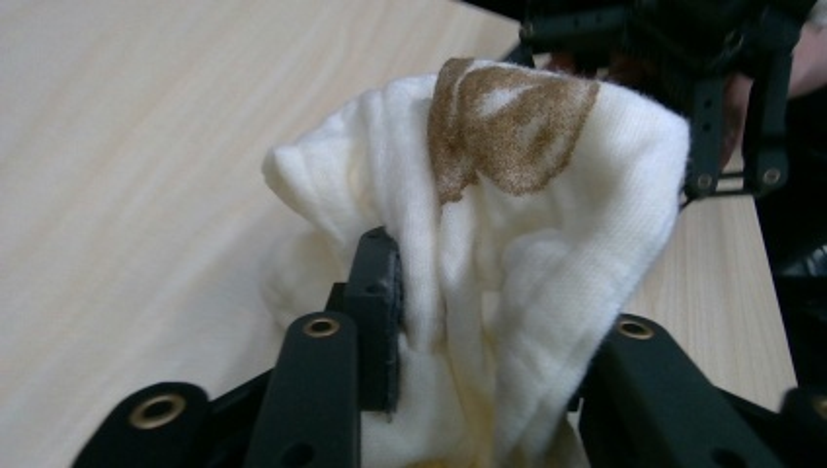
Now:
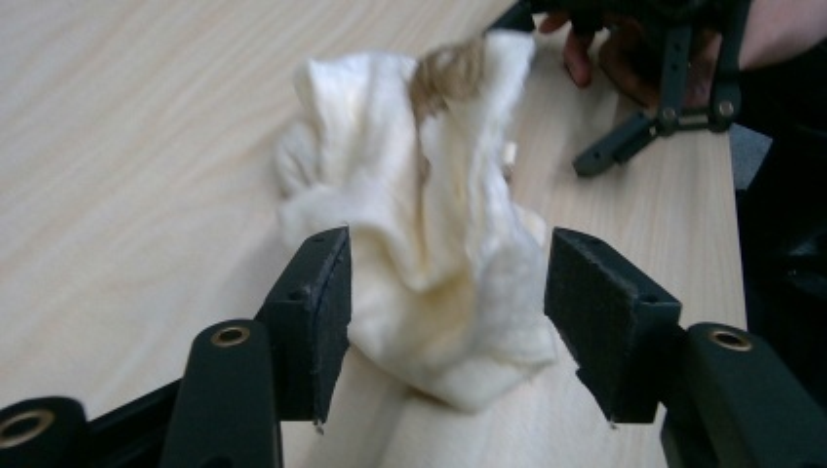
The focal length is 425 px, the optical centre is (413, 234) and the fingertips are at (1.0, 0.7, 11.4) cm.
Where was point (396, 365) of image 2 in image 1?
out of view
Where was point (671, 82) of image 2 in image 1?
[704, 144]
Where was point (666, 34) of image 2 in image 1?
[693, 87]
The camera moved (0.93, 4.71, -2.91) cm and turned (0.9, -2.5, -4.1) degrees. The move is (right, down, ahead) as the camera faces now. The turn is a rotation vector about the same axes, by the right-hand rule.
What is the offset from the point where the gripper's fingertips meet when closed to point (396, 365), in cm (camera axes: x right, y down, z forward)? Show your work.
In image 1: out of view, so can't triangulate
Estimated depth ≈ 14.7 cm
Right of the camera = (x − centre x) × depth / focal length = (396 − 413) × 14.7 / 425 = -0.6 cm
Down from the camera = (y − centre y) × depth / focal length = (365 − 234) × 14.7 / 425 = 4.5 cm
Offset = (right, down, depth) − fingertips = (-0.6, 4.5, 14.7) − (1.0, 0.7, 11.4) = (-1.6, 3.8, 3.3) cm
Between the fingers? no
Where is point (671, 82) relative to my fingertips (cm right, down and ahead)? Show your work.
In image 1: (704, 144)
Lens distortion: small
Corrected for the turn = (704, 144) rotated by (-0.9, 2.5, 4.1) degrees = (737, 170)
Disparity in y = 170 − 82 = 88 px
Pixels from centre = 170 − 234 = -64 px
Depth = (focal length × move down − pixels from centre × move ahead) / disparity = (425 × 4.71 − (-64) × (-2.91)) / 88 = (2001.75 − 186.24) / 88 = 1815.51 / 88 = 20.6 cm
Right of the camera ≈ 12.7 cm
Down from the camera ≈ -7.4 cm
Offset = (right, down, depth) − fingertips = (12.7, -7.4, 20.6) − (1.0, 0.7, 11.4) = (11.7, -8.1, 9.2) cm
Between the fingers? no
